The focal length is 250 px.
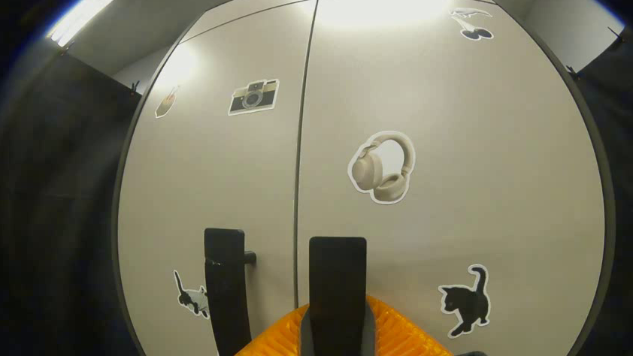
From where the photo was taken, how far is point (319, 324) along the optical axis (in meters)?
0.10

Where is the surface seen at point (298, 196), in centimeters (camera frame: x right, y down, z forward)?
(-1.3, 1.5, 17.3)

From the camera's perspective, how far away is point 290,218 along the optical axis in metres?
0.17

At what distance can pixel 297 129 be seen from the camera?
0.19 metres

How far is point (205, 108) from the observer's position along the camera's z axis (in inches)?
8.90

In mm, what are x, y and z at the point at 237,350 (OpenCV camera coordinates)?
(-58, 131, 118)

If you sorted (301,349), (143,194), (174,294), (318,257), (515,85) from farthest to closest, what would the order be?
1. (143,194)
2. (174,294)
3. (515,85)
4. (318,257)
5. (301,349)

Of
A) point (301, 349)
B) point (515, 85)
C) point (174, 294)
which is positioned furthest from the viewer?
point (174, 294)

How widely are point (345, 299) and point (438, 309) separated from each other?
0.07m

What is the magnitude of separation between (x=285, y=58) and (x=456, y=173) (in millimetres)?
201

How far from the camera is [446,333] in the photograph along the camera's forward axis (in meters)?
0.11

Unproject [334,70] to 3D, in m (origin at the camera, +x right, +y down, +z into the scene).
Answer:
(0.014, -0.109, 0.196)

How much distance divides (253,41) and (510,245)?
0.34m

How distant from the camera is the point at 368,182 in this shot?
159 mm

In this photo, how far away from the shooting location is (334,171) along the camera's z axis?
168 mm

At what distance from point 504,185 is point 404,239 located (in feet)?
0.28

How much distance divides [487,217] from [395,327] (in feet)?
0.33

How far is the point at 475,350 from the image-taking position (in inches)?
3.91

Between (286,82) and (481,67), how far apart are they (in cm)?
18.0

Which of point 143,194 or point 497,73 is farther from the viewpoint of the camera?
point 143,194

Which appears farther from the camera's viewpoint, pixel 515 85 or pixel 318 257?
pixel 515 85

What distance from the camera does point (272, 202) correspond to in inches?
6.93

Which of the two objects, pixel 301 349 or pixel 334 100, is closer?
pixel 301 349
